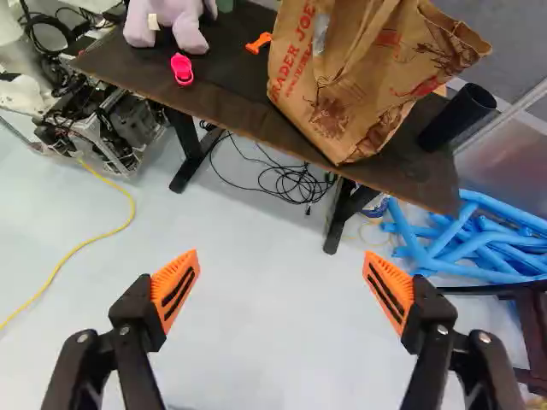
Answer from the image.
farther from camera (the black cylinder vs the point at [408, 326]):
black cylinder
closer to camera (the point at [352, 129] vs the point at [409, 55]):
point at [409, 55]
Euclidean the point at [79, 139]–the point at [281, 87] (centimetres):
85.0
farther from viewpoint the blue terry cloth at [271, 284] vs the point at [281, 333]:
Not visible.
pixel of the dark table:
[217, 96]
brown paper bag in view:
True.
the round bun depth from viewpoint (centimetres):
Round bun not visible.
